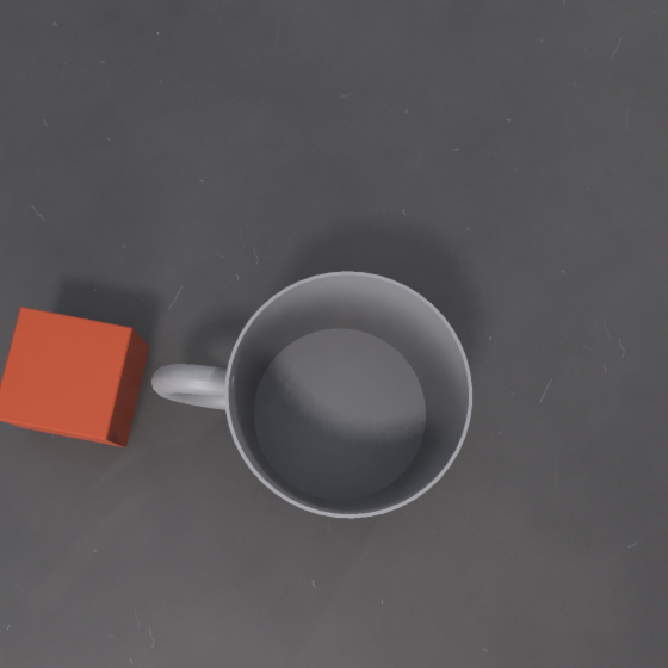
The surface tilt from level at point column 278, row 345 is 81°.
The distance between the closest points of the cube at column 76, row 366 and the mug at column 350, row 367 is 0.012 meters.
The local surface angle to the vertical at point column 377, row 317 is 7°.
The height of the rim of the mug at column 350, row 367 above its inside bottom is 0.067 meters.
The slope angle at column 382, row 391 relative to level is 0°.
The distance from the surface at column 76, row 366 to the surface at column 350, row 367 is 0.106 meters.
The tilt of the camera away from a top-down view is 11°.
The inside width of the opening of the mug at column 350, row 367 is 0.079 meters.
